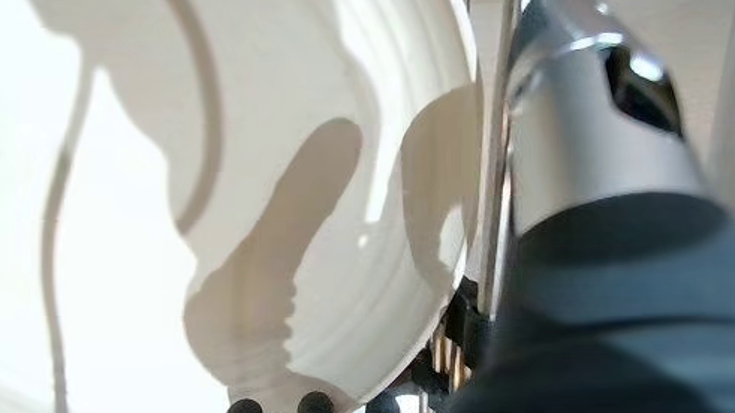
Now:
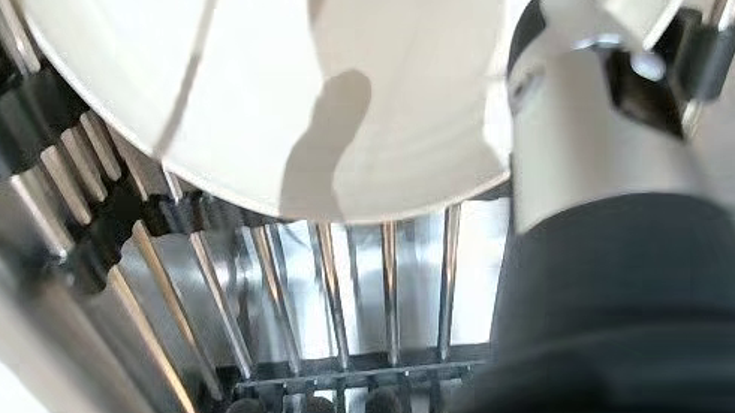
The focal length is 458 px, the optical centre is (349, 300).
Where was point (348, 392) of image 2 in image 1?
out of view
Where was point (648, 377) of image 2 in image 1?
on the gripper
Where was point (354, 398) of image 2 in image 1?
out of view
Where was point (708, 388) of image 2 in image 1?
on the gripper
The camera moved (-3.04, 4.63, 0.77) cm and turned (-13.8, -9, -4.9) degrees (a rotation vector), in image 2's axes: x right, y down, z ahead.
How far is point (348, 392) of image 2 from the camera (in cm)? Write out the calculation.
Same point in image 1: out of view, so can't triangulate
Depth by eye ~ 29.0 cm
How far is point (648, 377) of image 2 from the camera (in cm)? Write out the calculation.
Same point in image 1: it moves with the camera, so can't triangulate
Depth by eye ~ 4.9 cm
